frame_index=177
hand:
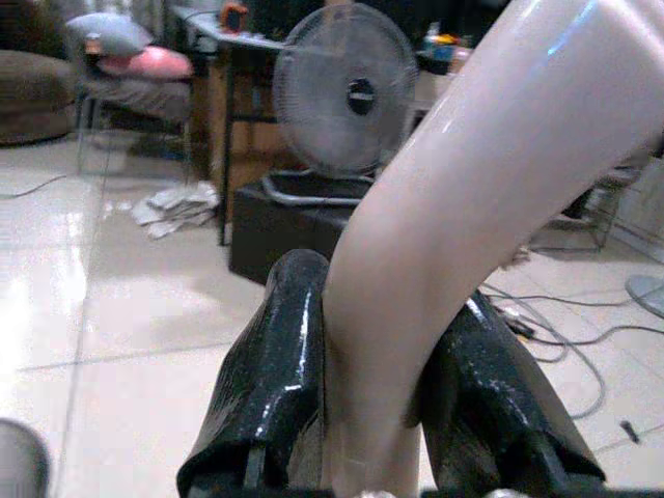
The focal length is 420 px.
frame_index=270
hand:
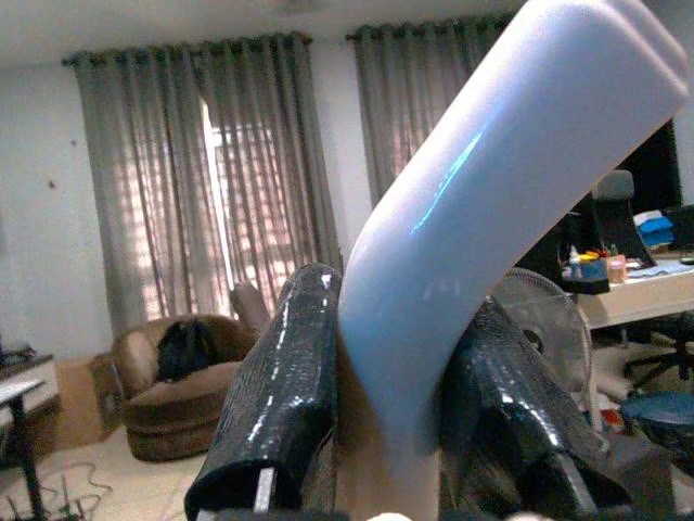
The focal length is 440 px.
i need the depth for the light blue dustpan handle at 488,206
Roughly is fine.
around 61 mm

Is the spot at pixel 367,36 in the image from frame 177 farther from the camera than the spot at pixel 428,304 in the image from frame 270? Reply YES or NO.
YES

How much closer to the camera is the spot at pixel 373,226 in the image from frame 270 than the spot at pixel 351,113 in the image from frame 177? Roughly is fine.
981 mm

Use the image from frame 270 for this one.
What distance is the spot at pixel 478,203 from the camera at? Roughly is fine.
around 61 mm

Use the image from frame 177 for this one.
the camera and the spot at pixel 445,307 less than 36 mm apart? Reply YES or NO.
NO

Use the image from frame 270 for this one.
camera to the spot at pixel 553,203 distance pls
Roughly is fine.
around 63 mm

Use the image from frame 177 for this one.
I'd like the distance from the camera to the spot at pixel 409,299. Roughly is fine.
around 61 mm

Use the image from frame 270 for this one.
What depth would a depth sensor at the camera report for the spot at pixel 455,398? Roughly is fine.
around 64 mm

